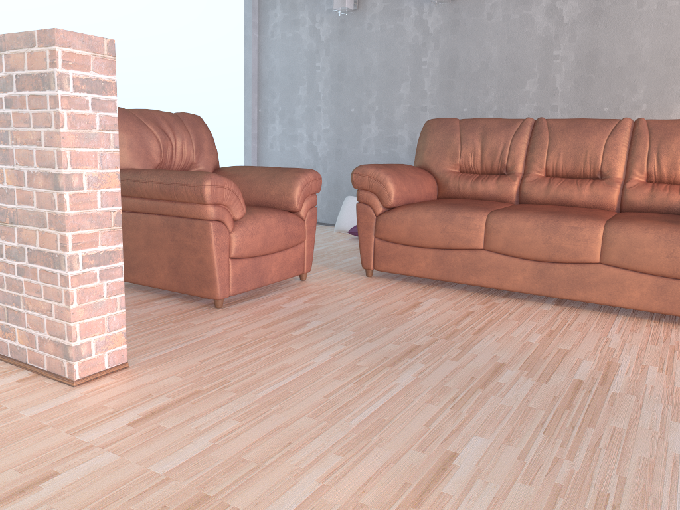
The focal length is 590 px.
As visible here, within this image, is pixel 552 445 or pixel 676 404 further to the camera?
pixel 676 404

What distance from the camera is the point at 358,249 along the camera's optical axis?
4.38 metres

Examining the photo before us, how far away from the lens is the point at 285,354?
2.16 meters

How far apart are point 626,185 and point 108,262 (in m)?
2.72

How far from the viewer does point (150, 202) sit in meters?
2.70

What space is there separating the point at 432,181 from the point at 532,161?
24.4 inches

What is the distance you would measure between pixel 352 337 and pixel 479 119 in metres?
2.06

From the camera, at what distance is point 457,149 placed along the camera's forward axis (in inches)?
148

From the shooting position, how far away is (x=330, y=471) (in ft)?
4.59

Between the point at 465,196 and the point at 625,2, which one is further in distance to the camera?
the point at 625,2

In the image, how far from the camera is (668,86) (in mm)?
4022

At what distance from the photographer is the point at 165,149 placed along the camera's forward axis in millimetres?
3117

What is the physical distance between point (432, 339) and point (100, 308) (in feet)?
4.13

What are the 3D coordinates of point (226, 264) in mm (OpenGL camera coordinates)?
(-518, -44, -2679)

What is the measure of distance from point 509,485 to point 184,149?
8.27 ft

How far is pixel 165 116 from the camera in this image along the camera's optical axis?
3.25 metres

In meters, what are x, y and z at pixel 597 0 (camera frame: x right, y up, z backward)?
(1.83, 1.80, -4.17)

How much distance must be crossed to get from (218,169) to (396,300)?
1364mm

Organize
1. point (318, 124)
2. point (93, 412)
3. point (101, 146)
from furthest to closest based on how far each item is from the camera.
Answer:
point (318, 124) > point (101, 146) > point (93, 412)

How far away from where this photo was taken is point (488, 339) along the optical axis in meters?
2.40

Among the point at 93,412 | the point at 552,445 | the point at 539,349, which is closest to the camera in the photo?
the point at 552,445

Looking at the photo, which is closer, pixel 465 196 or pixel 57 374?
pixel 57 374

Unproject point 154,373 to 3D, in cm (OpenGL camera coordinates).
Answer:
(-61, -39, -195)
